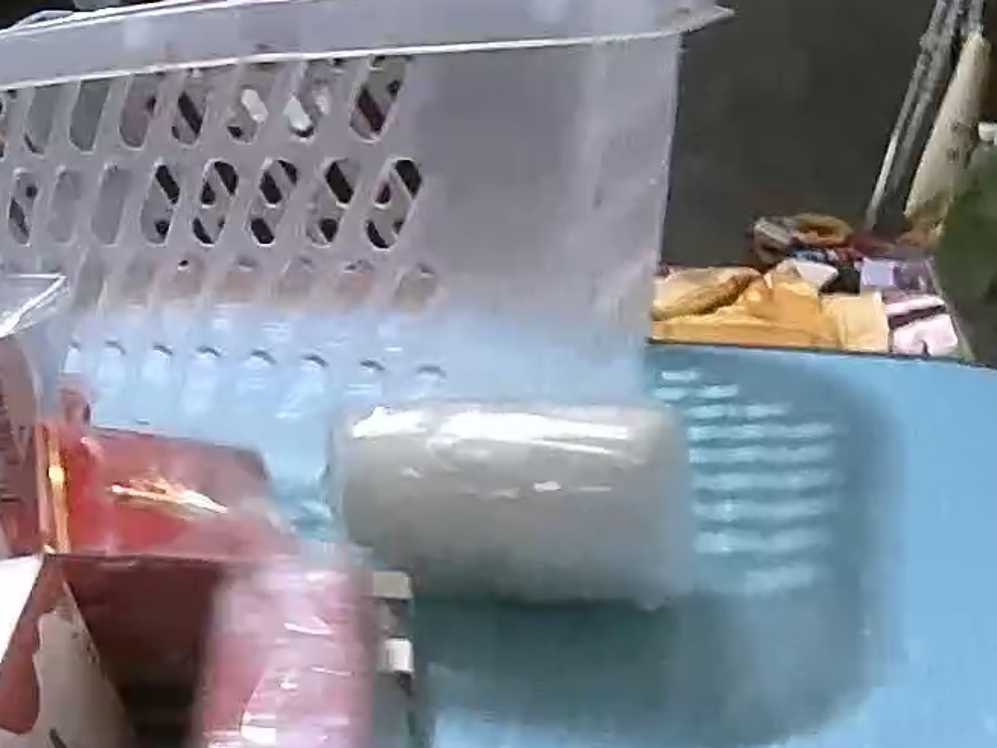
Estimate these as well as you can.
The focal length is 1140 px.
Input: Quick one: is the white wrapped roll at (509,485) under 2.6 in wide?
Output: yes
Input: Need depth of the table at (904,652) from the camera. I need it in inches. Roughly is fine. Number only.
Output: 9
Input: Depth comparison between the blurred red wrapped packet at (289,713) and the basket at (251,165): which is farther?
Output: basket
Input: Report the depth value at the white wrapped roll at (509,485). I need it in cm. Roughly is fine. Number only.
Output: 22
